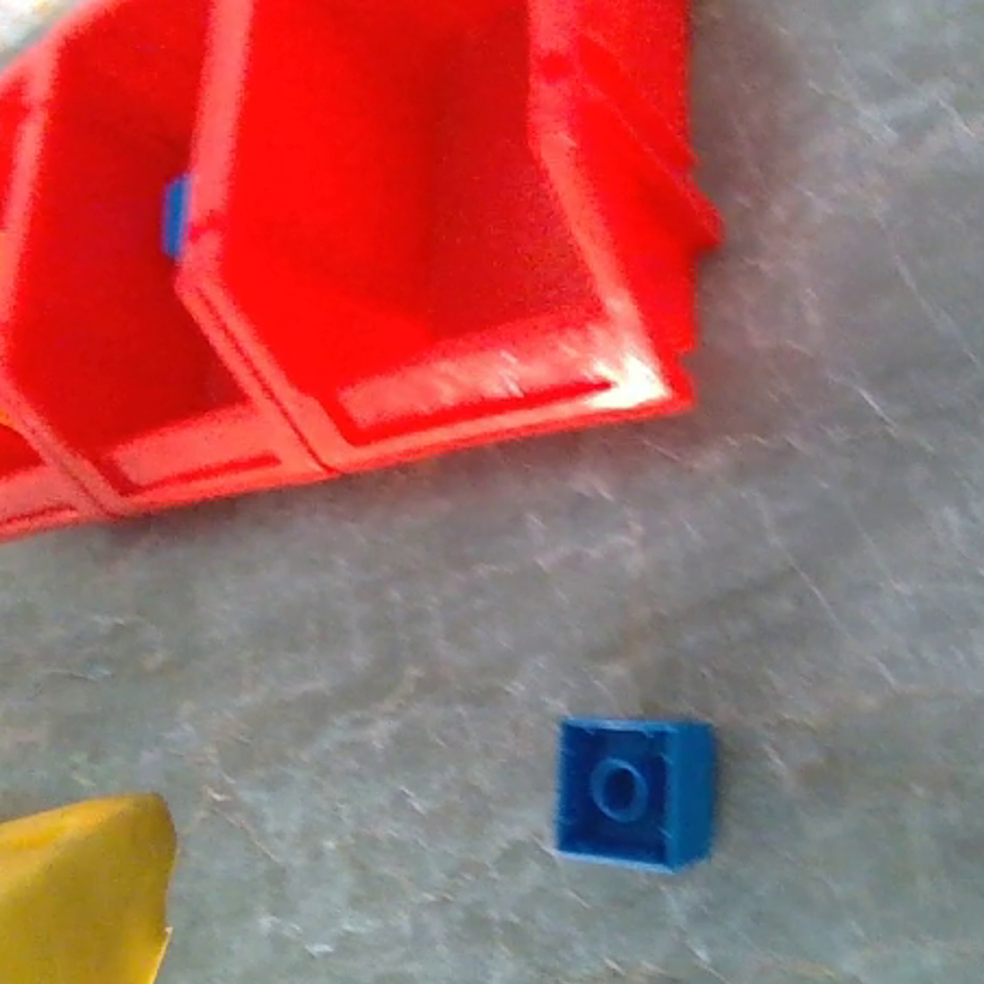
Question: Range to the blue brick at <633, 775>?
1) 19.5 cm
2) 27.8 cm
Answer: 1)

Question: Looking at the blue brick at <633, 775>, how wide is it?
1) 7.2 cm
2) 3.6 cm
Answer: 2)

